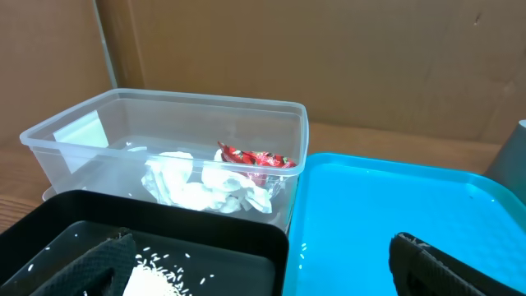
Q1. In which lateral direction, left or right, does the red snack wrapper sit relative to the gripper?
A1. left

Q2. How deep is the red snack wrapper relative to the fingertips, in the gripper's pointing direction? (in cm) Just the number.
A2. 24.9

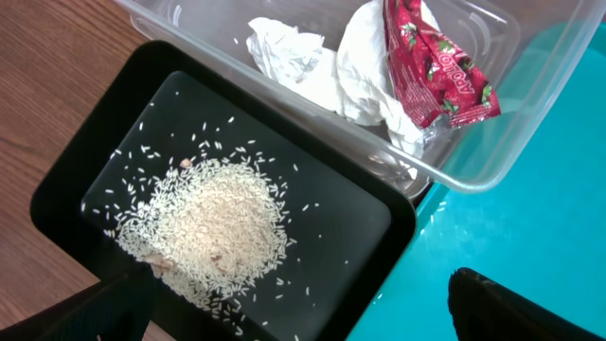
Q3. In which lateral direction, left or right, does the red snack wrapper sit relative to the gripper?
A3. right

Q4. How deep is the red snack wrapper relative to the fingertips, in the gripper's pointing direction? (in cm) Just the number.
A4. 14.4

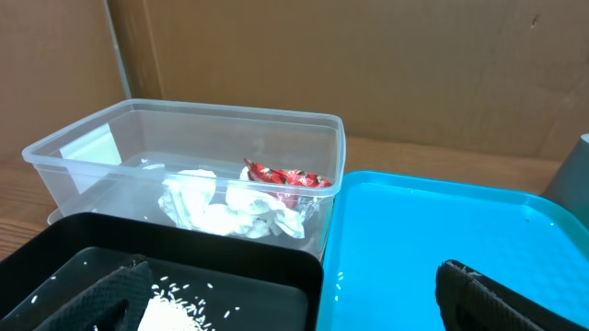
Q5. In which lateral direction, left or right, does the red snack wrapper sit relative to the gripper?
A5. left

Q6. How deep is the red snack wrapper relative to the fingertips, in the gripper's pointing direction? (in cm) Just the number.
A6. 24.9

